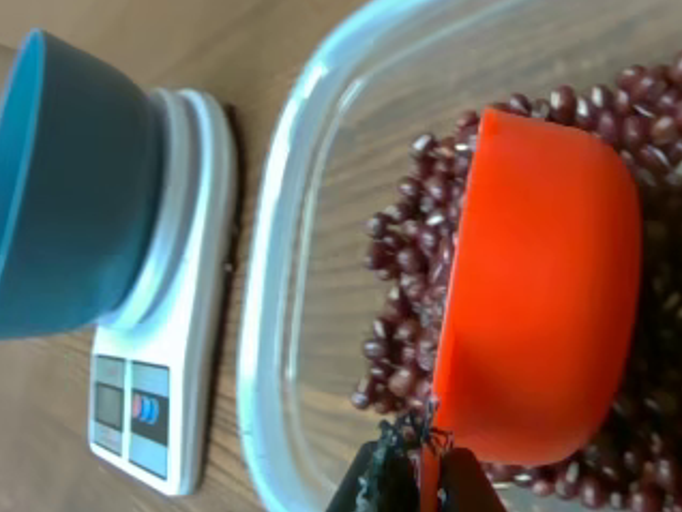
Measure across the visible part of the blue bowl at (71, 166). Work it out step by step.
Real span ≈ 13.8 cm
Edge pixels: (34, 336), (100, 63)
Apparent span = √((100 - 34)² + (336 - 63)²) = 281 px
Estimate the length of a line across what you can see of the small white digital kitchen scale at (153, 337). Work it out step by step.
Real span ≈ 21.2 cm
Edge pixels: (138, 479), (187, 90)
Apparent span = √((187 - 138)² + (479 - 90)²) = 392 px
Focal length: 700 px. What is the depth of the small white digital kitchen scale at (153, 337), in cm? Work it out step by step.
Distance = focal length × real span / apparent span = 700 × 21.2 / 392 = 37.9 cm
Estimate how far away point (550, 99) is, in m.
0.166
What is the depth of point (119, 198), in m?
0.330
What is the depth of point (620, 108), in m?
0.149
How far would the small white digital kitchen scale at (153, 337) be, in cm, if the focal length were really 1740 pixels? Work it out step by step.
Distance = focal length × real span / apparent span = 1740 × 21.2 / 392 = 94.1 cm
